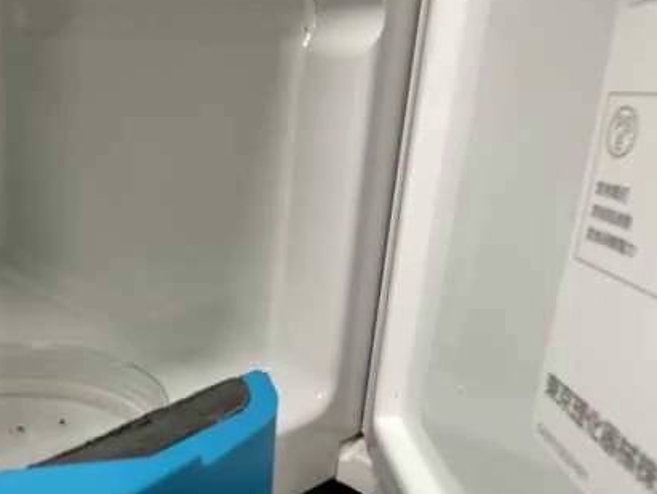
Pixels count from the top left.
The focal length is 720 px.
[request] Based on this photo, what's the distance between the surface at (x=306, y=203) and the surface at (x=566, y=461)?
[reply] 140 millimetres
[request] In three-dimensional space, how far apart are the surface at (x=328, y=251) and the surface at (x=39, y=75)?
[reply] 194 millimetres
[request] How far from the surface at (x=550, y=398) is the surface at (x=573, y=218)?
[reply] 34 millimetres
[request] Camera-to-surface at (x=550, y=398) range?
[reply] 140 millimetres
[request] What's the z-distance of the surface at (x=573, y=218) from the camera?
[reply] 137 millimetres
